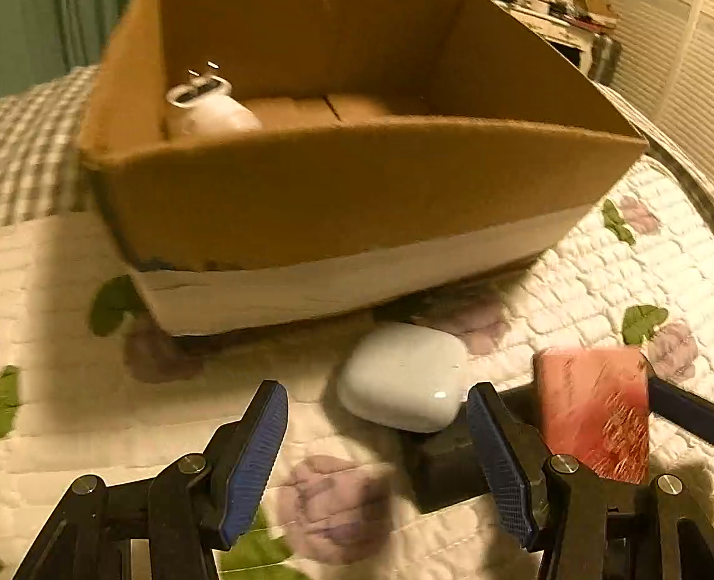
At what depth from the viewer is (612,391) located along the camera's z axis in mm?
121

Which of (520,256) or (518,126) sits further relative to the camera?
(520,256)

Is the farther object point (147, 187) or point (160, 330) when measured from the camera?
point (160, 330)

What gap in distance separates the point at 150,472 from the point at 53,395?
5.6cm

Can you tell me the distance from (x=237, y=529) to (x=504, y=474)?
6.2cm

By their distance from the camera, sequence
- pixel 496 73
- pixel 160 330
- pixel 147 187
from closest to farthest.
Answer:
pixel 147 187 → pixel 160 330 → pixel 496 73

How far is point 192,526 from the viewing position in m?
0.059

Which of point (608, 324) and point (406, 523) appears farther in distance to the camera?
point (608, 324)

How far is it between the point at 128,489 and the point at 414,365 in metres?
0.106

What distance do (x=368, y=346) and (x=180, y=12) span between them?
213 mm

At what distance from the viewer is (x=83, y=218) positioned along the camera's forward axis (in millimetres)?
169

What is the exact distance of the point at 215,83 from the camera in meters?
0.170

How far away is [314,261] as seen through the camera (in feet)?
0.366

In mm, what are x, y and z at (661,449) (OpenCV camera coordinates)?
(153, 81, 136)

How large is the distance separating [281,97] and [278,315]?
0.187 m

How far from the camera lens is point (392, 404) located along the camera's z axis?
0.133 meters

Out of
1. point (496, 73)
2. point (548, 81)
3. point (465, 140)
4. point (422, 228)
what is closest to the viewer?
point (465, 140)

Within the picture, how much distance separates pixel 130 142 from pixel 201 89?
84mm

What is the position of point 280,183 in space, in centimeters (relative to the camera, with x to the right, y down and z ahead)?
(-1.7, -2.3, 8.0)

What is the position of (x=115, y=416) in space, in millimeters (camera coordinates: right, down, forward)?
(-96, 49, 124)

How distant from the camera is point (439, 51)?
251mm

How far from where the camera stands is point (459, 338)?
174 millimetres

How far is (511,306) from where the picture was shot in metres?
0.190
